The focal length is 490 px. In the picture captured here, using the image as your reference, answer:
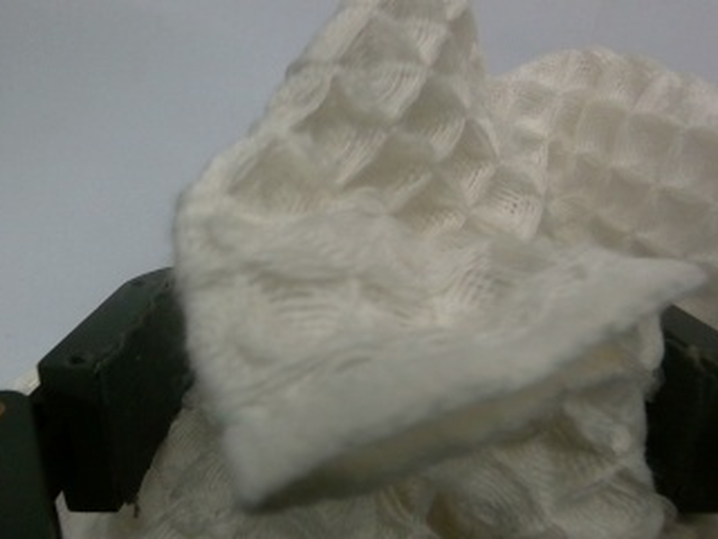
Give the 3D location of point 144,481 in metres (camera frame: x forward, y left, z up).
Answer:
(0.075, 0.034, -0.033)

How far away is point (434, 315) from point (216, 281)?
0.097 feet

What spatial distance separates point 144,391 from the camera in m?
0.074

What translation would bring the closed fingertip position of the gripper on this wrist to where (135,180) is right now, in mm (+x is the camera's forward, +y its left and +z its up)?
(35, 72, 34)

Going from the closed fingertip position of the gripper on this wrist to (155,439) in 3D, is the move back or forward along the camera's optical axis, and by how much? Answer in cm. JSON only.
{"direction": "back", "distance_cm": 3.5}

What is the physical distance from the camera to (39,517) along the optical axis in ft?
0.150

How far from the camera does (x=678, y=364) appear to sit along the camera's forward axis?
7.1 centimetres

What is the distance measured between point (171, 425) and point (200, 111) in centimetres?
11.2

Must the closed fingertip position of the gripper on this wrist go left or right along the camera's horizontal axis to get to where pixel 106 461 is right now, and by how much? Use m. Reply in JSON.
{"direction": "left", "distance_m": 0.038}

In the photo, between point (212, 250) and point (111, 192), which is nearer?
point (212, 250)

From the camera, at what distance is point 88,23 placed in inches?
7.28

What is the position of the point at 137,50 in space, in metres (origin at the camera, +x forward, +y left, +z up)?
(0.173, 0.081, 0.080)

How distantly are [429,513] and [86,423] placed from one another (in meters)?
0.050

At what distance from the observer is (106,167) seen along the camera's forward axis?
149 millimetres

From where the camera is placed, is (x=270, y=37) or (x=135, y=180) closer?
(x=135, y=180)

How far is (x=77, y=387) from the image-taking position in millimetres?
63

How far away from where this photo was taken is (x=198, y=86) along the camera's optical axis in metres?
0.164

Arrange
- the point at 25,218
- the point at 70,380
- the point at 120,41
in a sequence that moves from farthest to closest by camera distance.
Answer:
the point at 120,41 > the point at 25,218 > the point at 70,380

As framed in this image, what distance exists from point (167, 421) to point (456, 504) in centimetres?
4.8

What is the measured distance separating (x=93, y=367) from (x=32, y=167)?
4.63 inches

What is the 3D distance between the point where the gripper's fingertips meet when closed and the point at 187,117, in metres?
0.093

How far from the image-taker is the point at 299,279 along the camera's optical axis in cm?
6.4

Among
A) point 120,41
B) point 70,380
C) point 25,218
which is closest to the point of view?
point 70,380

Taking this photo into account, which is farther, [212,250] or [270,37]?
[270,37]

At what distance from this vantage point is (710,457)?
7.0 cm

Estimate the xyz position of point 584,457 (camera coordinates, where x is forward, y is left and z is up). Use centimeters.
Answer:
(6.7, -3.0, -2.5)
